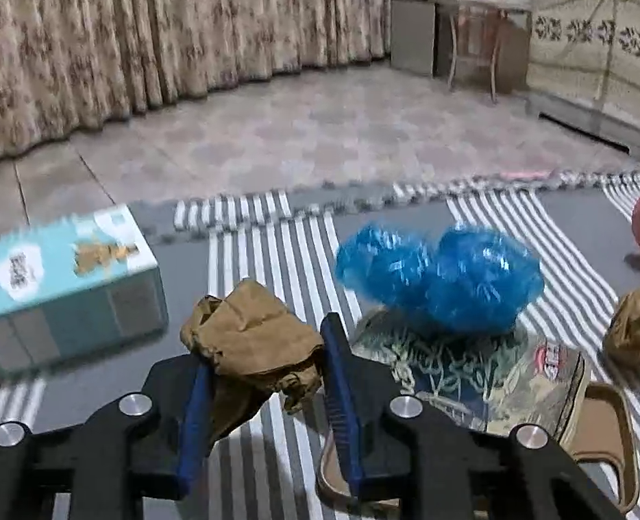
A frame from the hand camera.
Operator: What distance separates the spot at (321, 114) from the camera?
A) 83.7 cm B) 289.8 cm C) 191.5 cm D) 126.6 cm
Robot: C
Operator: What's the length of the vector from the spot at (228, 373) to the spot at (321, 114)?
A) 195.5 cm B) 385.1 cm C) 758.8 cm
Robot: A
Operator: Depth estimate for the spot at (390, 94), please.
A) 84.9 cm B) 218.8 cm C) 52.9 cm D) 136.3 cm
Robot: B
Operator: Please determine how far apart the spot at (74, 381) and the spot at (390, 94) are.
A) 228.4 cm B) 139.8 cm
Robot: A
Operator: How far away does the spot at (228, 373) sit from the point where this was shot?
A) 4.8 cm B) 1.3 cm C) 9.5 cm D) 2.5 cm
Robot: C
